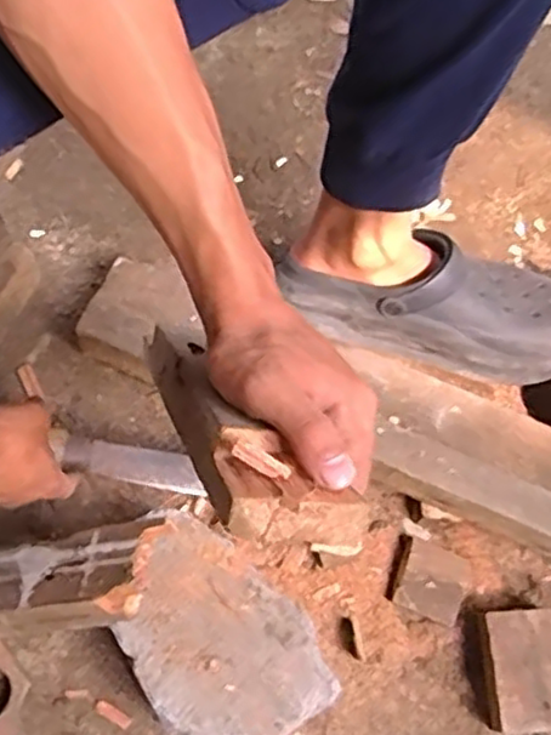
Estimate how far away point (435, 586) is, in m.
0.69
